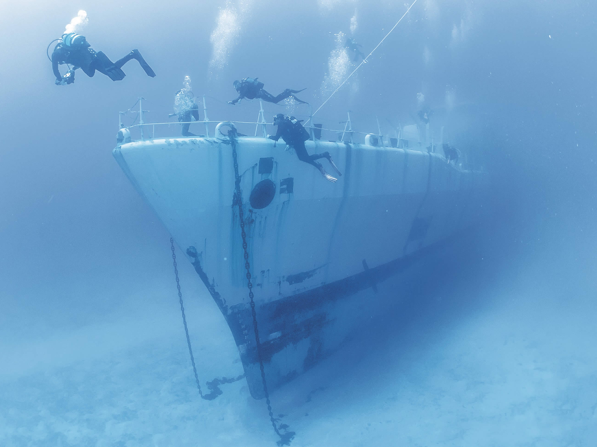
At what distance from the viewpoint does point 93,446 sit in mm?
7631

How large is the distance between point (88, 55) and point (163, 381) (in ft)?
27.5

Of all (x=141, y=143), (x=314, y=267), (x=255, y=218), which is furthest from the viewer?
(x=314, y=267)

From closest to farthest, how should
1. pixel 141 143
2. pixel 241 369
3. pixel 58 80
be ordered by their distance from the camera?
pixel 58 80, pixel 141 143, pixel 241 369

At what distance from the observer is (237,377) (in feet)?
31.8

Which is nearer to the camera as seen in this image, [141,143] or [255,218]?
[141,143]

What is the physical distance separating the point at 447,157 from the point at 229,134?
10852 mm

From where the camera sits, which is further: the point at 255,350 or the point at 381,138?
the point at 381,138

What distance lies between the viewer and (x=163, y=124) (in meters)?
6.12

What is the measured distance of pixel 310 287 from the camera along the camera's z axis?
28.6 ft

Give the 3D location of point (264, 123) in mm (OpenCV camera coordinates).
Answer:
(-691, -2055, 7273)

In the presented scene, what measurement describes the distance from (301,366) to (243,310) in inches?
85.6

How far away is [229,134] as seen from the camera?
657cm

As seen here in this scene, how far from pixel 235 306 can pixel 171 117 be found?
424 cm

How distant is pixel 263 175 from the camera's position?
23.2 feet

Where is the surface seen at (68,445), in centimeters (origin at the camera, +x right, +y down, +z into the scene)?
(-511, 494, 779)

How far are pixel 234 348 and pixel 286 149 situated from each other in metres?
7.28

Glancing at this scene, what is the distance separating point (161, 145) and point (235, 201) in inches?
64.9

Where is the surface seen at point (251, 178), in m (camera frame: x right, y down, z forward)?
(-0.92, -0.87, 6.92)

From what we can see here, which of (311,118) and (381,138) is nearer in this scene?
(311,118)

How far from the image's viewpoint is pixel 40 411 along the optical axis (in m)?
9.14

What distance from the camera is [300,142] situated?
23.7 ft

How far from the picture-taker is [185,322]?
8687mm
